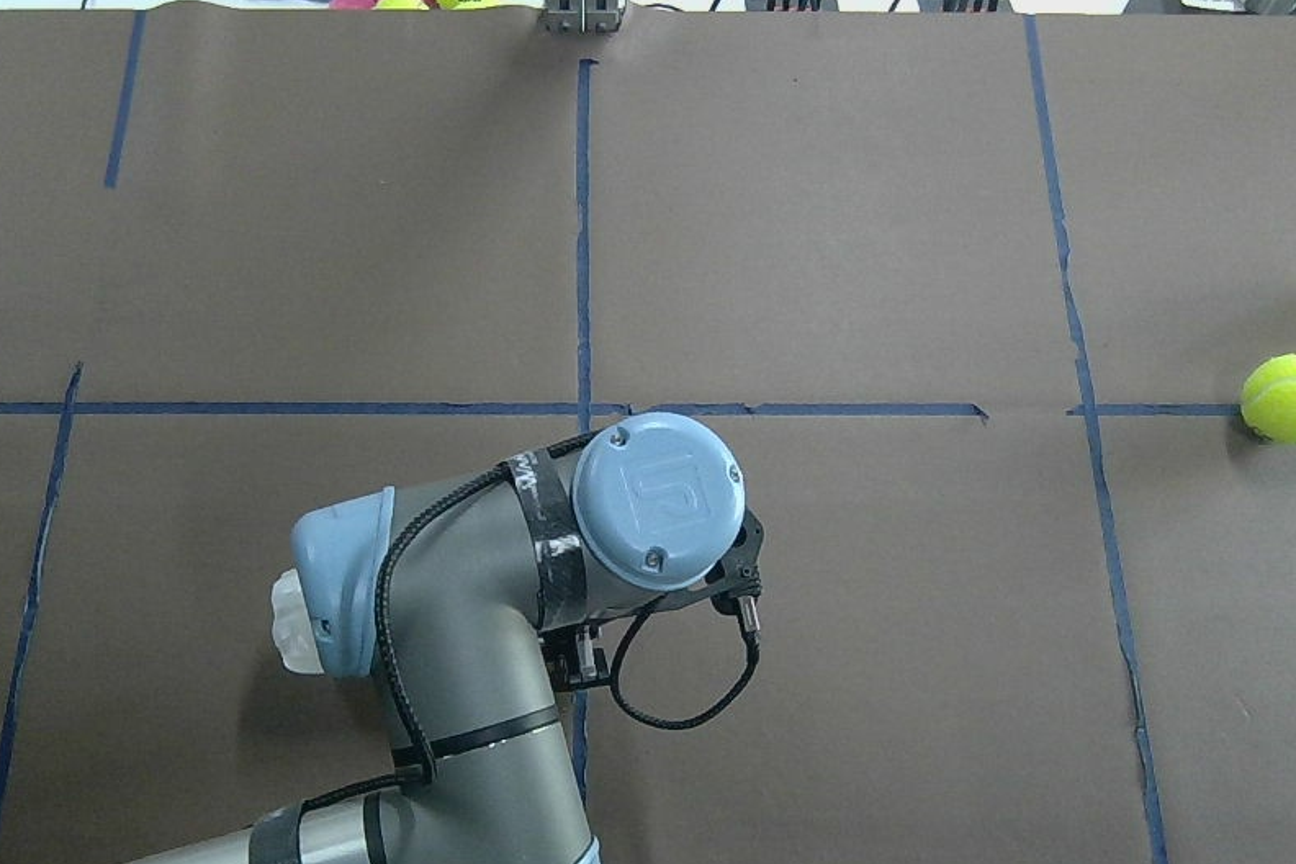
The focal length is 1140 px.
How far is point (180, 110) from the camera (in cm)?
98.6
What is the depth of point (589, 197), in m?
0.97
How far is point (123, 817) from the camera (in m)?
0.79
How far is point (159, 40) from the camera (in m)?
1.02
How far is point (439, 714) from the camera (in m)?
0.47
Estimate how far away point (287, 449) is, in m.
0.89
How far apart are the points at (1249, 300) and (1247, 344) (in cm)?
4.2
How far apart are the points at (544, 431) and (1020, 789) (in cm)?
43.5
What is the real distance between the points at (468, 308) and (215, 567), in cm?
28.6
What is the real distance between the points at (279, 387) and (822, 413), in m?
0.43
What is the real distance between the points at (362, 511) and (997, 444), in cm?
57.9
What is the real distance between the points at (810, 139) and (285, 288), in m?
0.46
